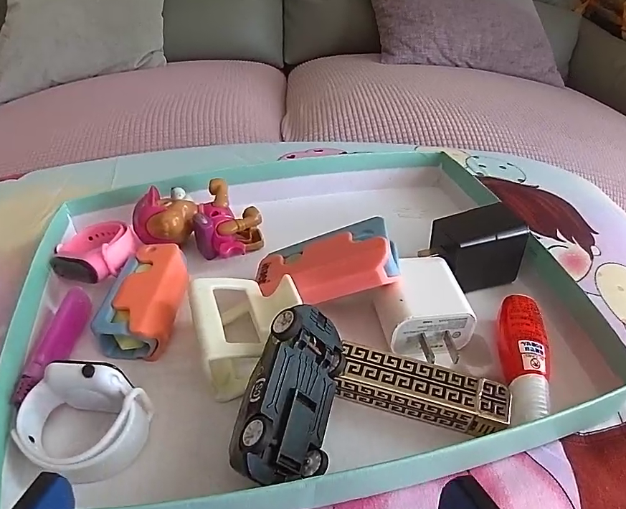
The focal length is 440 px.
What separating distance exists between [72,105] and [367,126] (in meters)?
0.46

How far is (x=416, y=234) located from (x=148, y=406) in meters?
0.20

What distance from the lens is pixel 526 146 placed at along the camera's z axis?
1.630 ft

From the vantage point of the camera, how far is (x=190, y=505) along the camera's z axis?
0.385 feet

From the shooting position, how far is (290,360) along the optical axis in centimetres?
15.8

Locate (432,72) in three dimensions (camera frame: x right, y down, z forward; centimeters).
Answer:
(20.8, -31.6, 69.5)

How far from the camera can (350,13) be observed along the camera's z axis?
85.7 centimetres

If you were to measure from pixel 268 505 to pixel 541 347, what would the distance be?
14.1cm

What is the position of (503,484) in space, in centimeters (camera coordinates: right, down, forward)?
(8.1, 8.7, 15.0)

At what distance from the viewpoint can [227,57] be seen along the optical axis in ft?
2.93

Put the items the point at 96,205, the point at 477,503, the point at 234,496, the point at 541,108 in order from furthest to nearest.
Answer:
1. the point at 541,108
2. the point at 96,205
3. the point at 234,496
4. the point at 477,503

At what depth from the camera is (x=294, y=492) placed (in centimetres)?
12.7

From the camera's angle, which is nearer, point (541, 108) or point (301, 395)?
point (301, 395)

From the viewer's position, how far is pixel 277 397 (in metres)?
0.15

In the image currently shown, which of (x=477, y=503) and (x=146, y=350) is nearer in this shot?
(x=477, y=503)

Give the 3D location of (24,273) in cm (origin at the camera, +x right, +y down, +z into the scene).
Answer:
(-20.0, 0.4, 26.3)

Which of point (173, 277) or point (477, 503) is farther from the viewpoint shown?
point (173, 277)

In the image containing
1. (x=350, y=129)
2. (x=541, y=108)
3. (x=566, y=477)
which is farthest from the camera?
(x=541, y=108)

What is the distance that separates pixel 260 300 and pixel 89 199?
0.17m

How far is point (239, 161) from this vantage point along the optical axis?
15.18 inches

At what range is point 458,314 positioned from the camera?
0.19 meters

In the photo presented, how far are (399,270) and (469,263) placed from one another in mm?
51

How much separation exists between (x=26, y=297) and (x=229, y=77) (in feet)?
2.00
